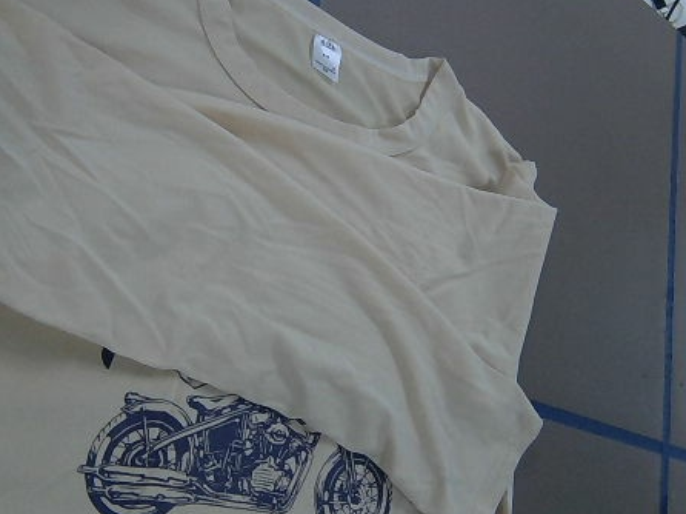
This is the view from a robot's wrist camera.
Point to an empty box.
There isn't an empty box in this view.

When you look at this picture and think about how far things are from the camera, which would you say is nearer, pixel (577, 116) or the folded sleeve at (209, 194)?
The folded sleeve at (209, 194)

